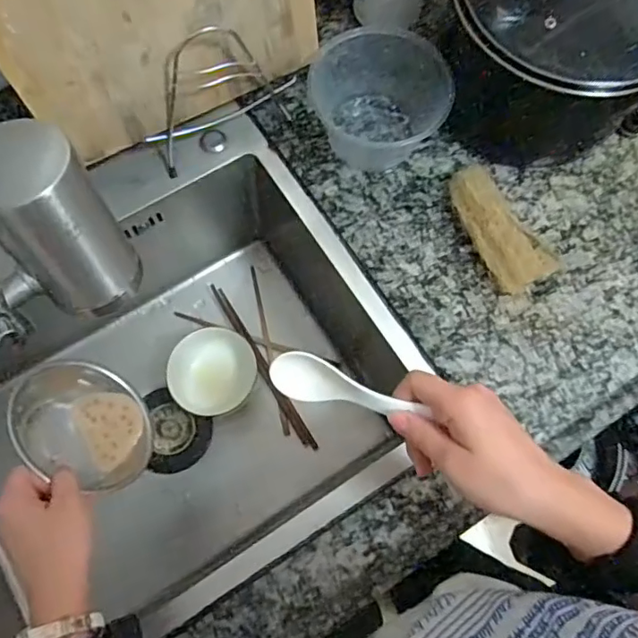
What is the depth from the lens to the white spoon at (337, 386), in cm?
41.9
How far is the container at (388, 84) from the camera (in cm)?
60.0
